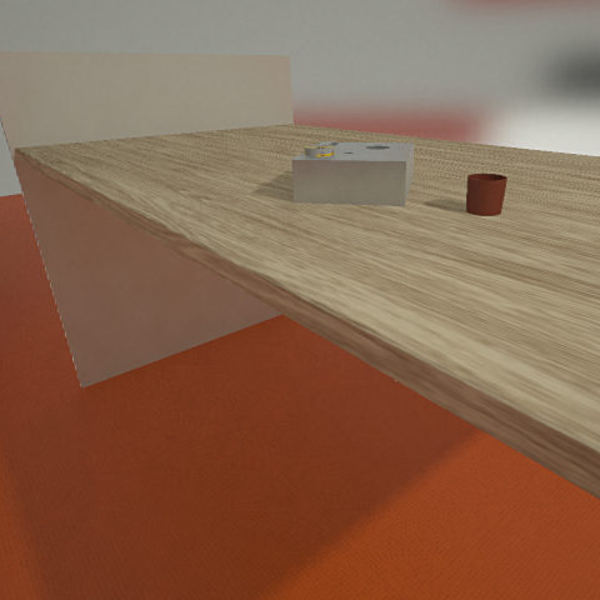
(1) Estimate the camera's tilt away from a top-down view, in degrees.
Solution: About 65 deg
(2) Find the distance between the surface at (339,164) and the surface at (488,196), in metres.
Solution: About 0.197 m
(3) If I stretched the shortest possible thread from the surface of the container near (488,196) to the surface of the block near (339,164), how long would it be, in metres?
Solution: About 0.079 m
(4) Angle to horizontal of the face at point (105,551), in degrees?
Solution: About 0 deg
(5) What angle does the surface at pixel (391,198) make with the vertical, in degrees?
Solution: About 0 deg
